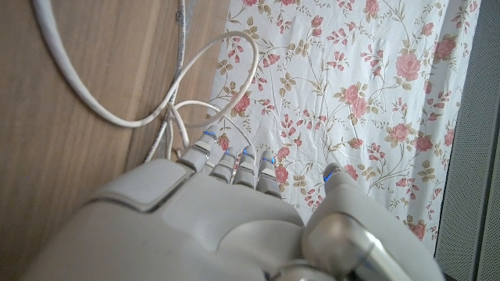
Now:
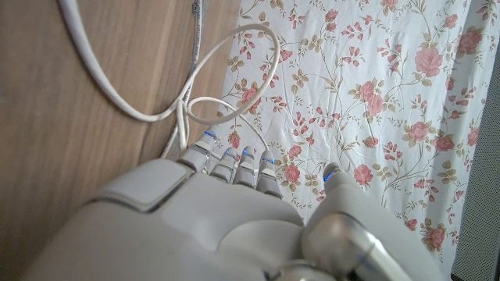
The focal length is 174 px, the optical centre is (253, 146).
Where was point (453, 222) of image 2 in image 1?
[432, 218]
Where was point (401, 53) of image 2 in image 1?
[382, 58]
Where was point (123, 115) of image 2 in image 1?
[105, 122]
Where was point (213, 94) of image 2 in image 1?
[201, 97]
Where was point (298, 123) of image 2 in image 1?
[286, 125]
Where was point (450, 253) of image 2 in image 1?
[430, 247]
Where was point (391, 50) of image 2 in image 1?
[374, 55]
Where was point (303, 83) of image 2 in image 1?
[291, 87]
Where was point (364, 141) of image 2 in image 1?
[349, 142]
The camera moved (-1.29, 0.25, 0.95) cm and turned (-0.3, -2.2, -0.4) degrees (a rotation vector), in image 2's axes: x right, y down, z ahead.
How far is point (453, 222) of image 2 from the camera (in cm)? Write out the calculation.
In image 1: (432, 218)
Lens distortion: small, but non-square pixels can throw off triangulation
Depth by eye ~ 57.5 cm
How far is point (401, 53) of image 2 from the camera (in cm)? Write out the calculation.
In image 1: (382, 58)
Lens distortion: small, but non-square pixels can throw off triangulation
Depth by eye ~ 53.8 cm
